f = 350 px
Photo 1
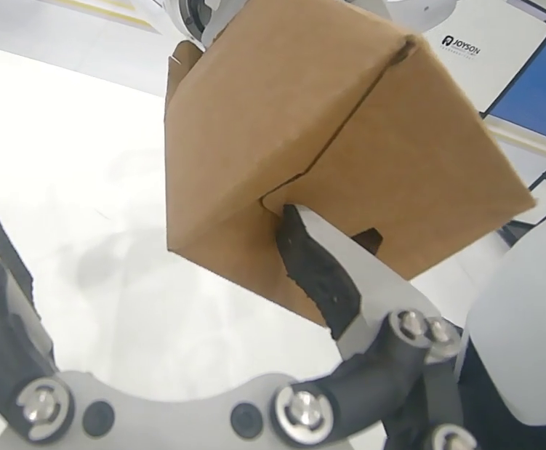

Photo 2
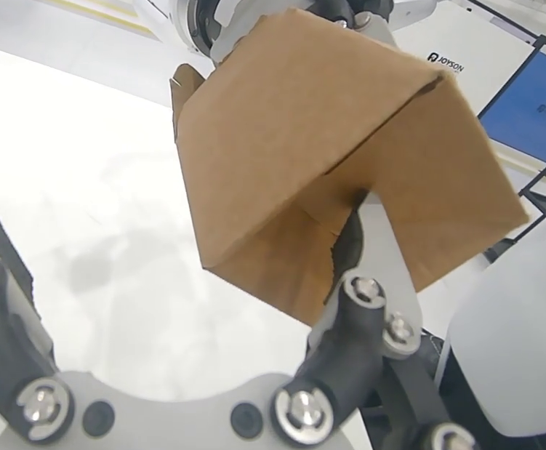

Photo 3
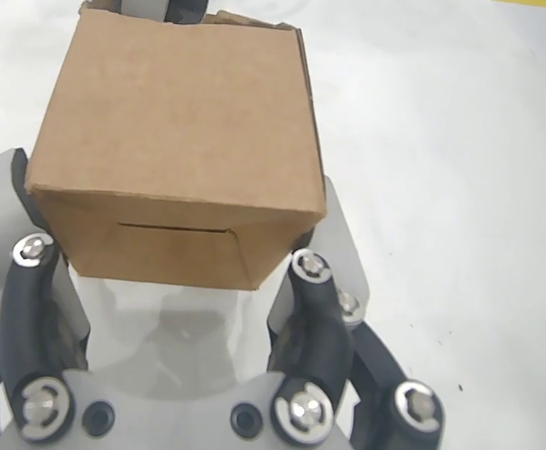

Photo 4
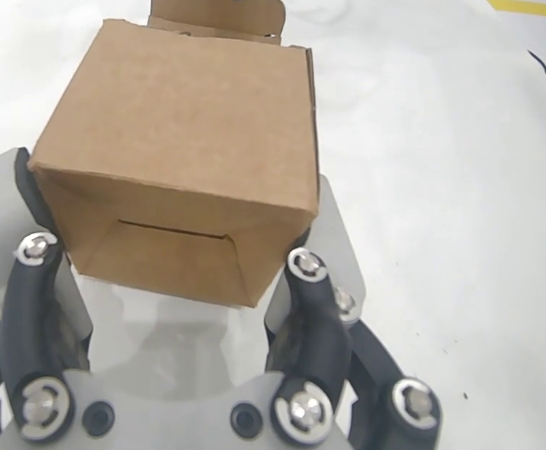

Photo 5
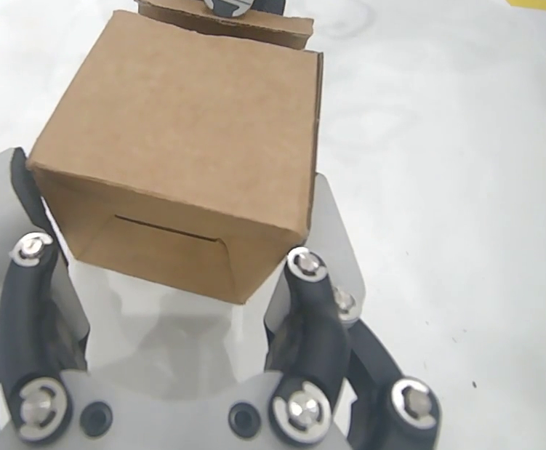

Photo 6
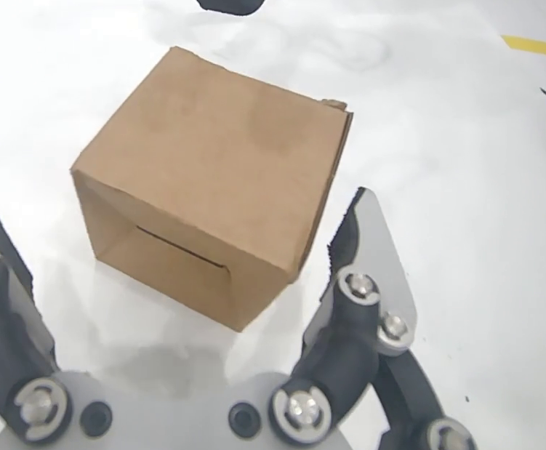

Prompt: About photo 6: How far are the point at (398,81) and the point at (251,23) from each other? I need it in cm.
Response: 13

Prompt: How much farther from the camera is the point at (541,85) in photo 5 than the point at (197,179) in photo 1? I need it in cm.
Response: 18

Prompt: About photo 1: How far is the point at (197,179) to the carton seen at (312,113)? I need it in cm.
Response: 5

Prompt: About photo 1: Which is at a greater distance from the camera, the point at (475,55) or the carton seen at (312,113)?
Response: point at (475,55)

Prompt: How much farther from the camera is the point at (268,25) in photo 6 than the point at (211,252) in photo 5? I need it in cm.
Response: 19

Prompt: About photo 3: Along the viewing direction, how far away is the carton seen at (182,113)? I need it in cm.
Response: 9

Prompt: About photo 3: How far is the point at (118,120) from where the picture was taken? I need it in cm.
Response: 9

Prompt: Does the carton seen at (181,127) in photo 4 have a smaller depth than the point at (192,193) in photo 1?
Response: Yes.

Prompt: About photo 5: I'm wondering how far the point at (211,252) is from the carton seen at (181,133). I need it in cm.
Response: 4

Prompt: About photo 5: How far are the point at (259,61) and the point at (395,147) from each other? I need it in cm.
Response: 14

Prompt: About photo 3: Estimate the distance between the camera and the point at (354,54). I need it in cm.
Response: 26

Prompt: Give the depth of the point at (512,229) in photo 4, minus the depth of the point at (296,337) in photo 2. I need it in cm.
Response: -20

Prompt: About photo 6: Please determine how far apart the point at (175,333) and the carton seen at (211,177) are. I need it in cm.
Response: 9

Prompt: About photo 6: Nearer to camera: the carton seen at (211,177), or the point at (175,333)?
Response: carton seen at (211,177)

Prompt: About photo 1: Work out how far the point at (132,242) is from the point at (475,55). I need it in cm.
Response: 384

